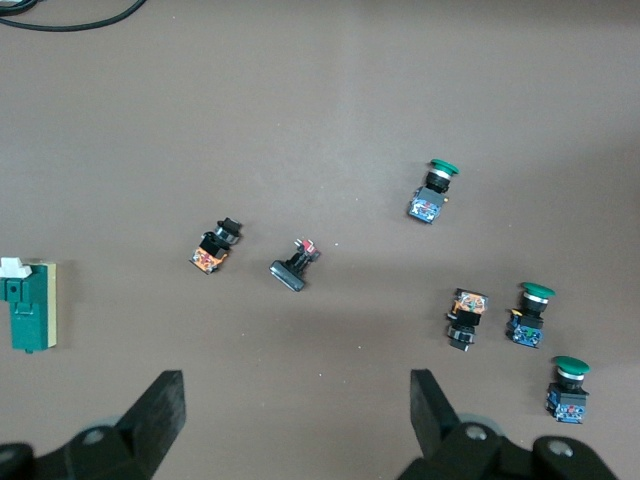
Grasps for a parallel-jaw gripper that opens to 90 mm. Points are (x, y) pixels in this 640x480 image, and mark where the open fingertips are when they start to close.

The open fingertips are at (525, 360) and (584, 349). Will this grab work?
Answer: No

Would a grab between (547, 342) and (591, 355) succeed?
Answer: No

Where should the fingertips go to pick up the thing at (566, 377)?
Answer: [[541, 386], [589, 389]]

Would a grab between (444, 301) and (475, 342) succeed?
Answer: Yes

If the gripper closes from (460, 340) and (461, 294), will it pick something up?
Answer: No

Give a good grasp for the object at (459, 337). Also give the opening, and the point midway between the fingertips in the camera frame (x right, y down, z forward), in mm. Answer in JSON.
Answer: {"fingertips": [[440, 310], [481, 324]], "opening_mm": 57, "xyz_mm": [183, 102, 514]}

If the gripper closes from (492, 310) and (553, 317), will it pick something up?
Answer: Yes

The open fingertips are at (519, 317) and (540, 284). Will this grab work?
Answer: No

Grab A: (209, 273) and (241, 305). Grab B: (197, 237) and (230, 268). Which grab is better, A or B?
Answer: B

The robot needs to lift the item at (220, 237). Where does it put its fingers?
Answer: [[202, 230], [235, 256]]

